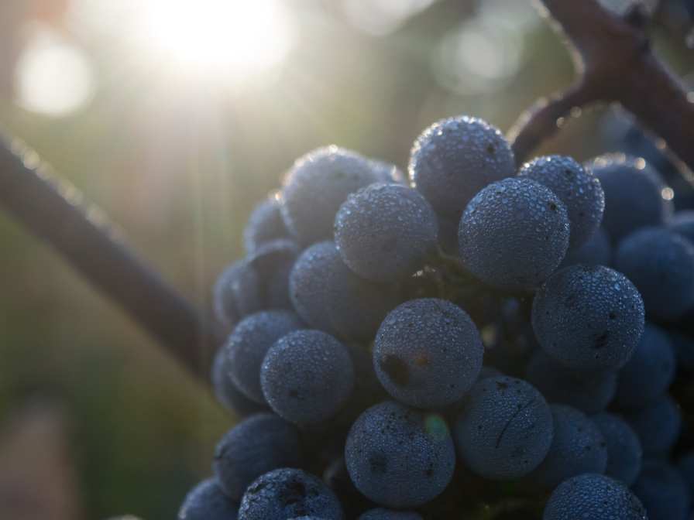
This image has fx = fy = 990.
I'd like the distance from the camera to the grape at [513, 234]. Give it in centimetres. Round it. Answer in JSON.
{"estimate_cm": 12}
